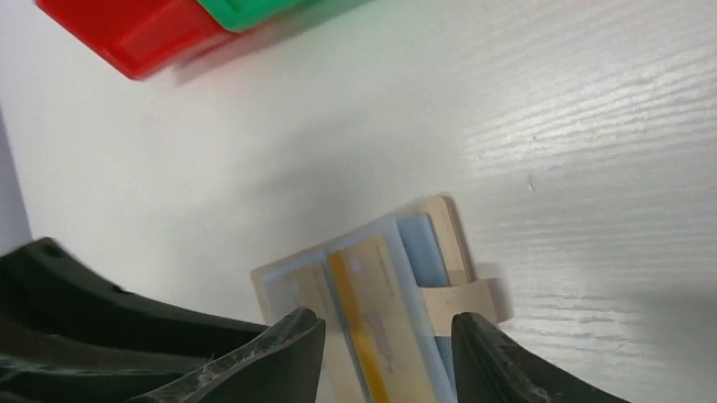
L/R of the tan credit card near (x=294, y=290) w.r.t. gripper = left
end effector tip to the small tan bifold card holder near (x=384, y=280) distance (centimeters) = 9.6
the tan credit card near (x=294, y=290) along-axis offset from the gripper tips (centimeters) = 9.2
